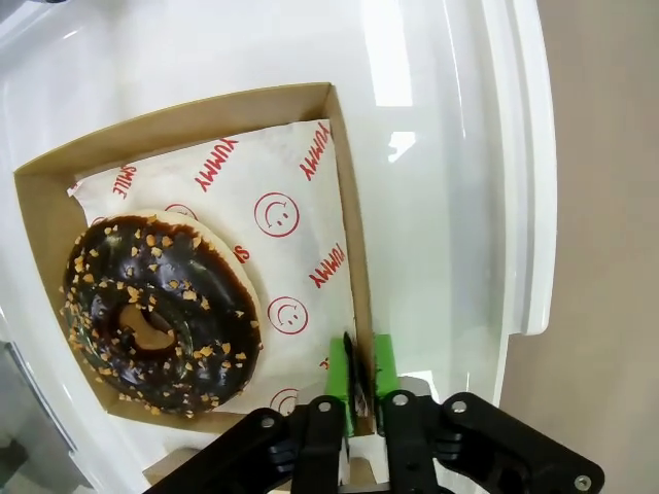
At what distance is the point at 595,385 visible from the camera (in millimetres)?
162

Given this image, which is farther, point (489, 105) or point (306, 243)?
point (306, 243)

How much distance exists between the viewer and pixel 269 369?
164mm

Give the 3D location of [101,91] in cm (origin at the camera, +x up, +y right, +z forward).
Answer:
(6.9, -9.8, 12.9)

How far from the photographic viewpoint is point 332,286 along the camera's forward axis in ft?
0.484

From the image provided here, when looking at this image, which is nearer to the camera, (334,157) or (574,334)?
(334,157)

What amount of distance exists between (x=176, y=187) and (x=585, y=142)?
0.551 ft

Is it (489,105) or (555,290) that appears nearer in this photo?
(489,105)

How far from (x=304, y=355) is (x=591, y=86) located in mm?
170

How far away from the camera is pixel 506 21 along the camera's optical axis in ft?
0.310

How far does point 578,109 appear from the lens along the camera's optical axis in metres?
0.119

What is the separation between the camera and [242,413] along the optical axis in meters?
0.165

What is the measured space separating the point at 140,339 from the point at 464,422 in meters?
0.129

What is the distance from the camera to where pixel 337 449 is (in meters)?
0.084

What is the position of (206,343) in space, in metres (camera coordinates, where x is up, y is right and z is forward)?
(-0.034, -0.045, 0.130)

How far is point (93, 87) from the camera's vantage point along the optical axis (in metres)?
0.129

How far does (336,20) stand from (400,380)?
12.5cm

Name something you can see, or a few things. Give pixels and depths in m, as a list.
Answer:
- cardboard tray (344, 196): 0.129 m
- chocolate donut (160, 308): 0.127 m
